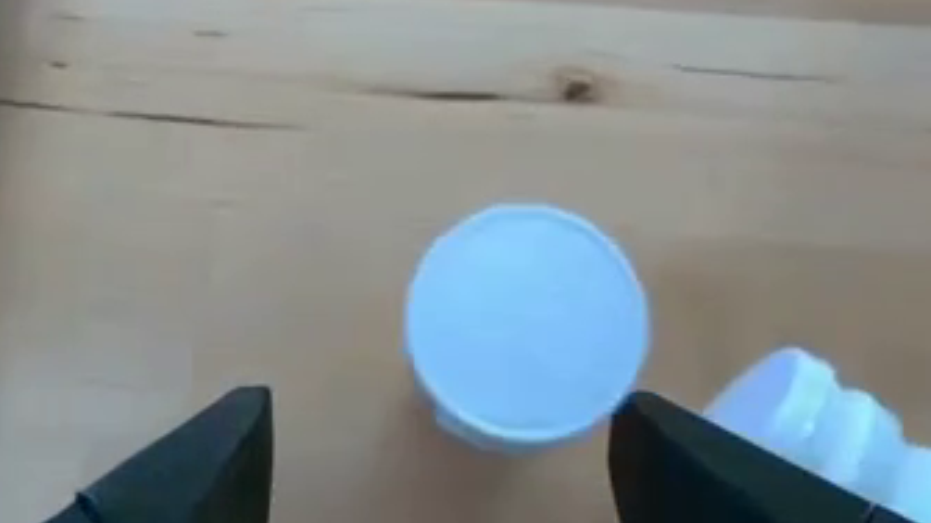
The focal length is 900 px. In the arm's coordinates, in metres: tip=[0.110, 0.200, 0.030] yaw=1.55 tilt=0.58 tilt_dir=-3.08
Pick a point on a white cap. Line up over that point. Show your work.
White cap: pixel (529, 321)
Going straight down, the gripper lands at: (458, 434)
Gap right in the picture ≈ 0.008 m
Gap up in the picture ≈ 0.011 m
Picture right, in the arm's axes = (cos(yaw), sin(yaw)) = (cos(1.55), sin(1.55)) = (0.021, 1.000)
Picture up, in the arm's axes = (-sin(yaw), cos(yaw)) = (-1.000, 0.021)
Move = gap right × picture right + gap up × picture up = 0.008 × (0.021, 1.000) + 0.011 × (-1.000, 0.021) = (-0.011, 0.008) m
New position = tip + move = (0.110, 0.200) + (-0.011, 0.008) = (0.099, 0.208) m
Length of the move = √((-0.011)² + 0.008²) = 0.014 m
Already lined up (within 0.02 m)? 0.014 < 0.02, so yes
